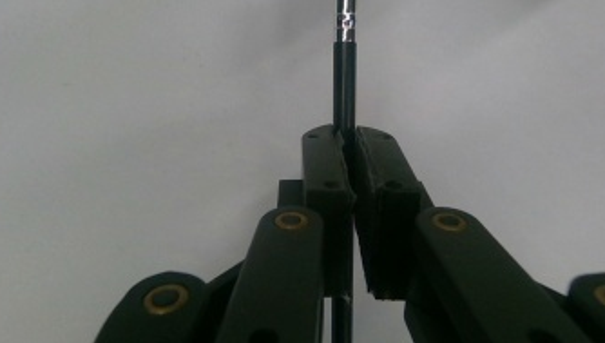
Seen from the camera, pixel (290, 68) lies at a depth of 13 cm.
Measured from the camera, the closer of pixel (432, 265) and pixel (13, 0) is pixel (432, 265).
From the viewpoint of this photo, pixel (238, 149) is 13 cm away.
Measured from the camera, pixel (154, 9) is 13 cm away.
Measured from the camera, pixel (486, 211) is 14 cm away.
